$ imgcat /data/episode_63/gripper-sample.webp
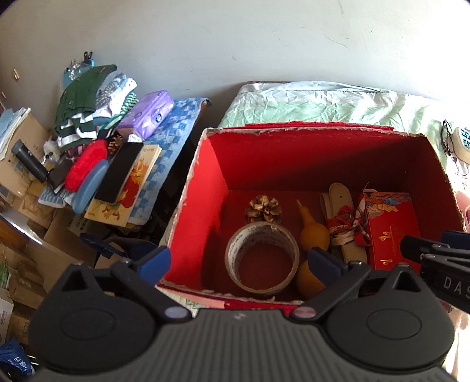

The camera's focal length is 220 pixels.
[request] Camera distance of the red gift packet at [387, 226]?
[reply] 23.5 cm.
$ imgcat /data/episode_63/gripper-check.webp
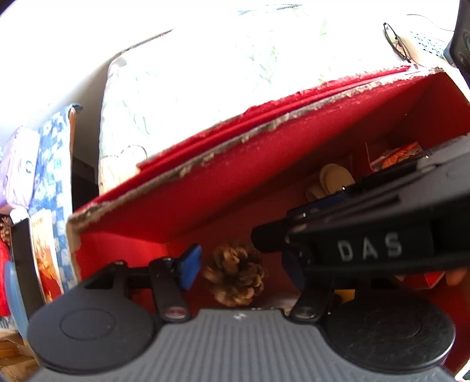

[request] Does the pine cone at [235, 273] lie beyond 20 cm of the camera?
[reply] No.
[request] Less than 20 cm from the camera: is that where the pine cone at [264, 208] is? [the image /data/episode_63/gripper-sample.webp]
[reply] No.
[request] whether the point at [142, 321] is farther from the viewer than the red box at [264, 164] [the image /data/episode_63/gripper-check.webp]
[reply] No.
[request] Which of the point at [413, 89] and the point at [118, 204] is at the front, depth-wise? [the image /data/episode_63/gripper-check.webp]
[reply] The point at [118, 204].
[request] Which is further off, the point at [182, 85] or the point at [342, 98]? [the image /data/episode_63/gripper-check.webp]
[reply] The point at [182, 85].
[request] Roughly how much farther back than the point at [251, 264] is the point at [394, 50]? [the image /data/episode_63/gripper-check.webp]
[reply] 10.8 cm.
